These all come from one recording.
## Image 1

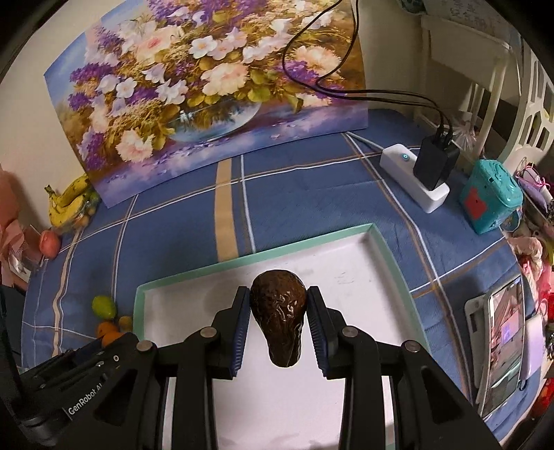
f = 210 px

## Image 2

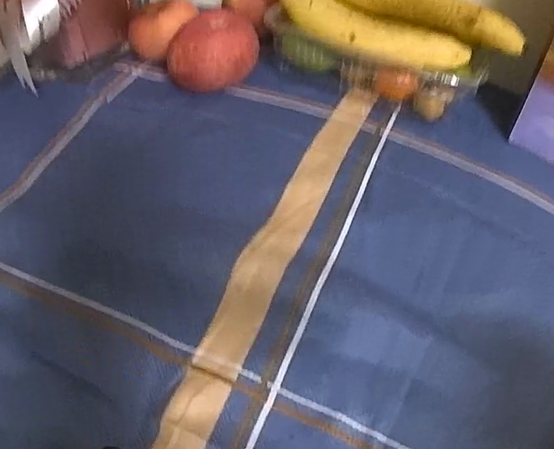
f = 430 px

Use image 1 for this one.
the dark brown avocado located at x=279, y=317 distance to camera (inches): 4.0
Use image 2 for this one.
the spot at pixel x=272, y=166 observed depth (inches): 11.5
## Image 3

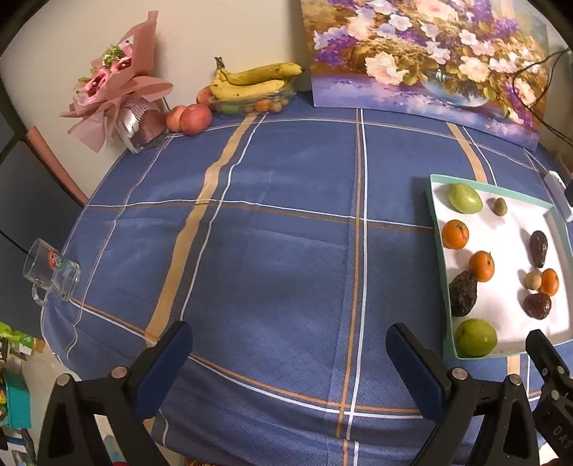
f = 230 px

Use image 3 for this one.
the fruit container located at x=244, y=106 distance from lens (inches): 18.1
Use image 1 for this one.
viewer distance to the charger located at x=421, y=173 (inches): 8.8
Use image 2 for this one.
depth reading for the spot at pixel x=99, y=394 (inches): 7.5
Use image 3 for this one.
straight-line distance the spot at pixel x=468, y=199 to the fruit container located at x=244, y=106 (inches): 18.1
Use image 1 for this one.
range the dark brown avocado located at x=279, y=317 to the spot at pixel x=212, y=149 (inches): 13.1
